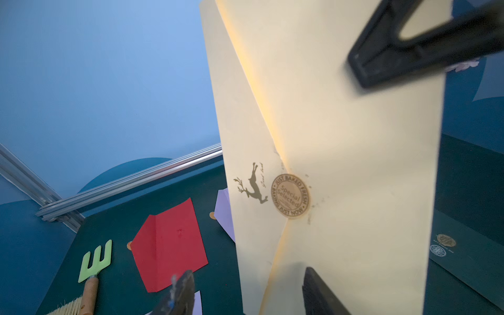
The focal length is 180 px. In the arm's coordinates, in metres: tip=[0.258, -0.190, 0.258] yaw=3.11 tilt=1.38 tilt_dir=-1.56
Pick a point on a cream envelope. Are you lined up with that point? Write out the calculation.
Cream envelope: at (356, 140)
Where the gripper would land, going straight down: below the picture
Gap right in the picture ≈ 0.060 m
Gap up in the picture ≈ 0.029 m
Picture right, in the arm's axes = (cos(yaw), sin(yaw)) = (cos(3.11), sin(3.11)) = (-1.000, 0.032)
Picture up, in the arm's axes = (-sin(yaw), cos(yaw)) = (-0.032, -1.000)
Move = gap right × picture right + gap up × picture up = 0.060 × (-1.000, 0.032) + 0.029 × (-0.032, -1.000) = (-0.061, -0.027) m
Goal = tip + move = (0.258, -0.190) + (-0.061, -0.027) = (0.197, -0.217) m
Distance to move = √((-0.061)² + (-0.027)²) = 0.067 m
Lined up (within 0.02 m)? 0.067 ≥ 0.02, so no
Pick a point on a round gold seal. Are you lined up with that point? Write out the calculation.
Round gold seal: at (445, 240)
Where the gripper would land, going straight down: below the picture
Gap right in the picture ≈ 0.313 m
Gap up in the picture ≈ 0.134 m
Picture right, in the arm's axes = (cos(yaw), sin(yaw)) = (cos(3.11), sin(3.11)) = (-1.000, 0.032)
Picture up, in the arm's axes = (-sin(yaw), cos(yaw)) = (-0.032, -1.000)
Move = gap right × picture right + gap up × picture up = 0.313 × (-1.000, 0.032) + 0.134 × (-0.032, -1.000) = (-0.317, -0.124) m
Goal = tip + move = (0.258, -0.190) + (-0.317, -0.124) = (-0.059, -0.314) m
Distance to move = √((-0.317)² + (-0.124)²) = 0.340 m
Lined up (within 0.02 m)? 0.340 ≥ 0.02, so no
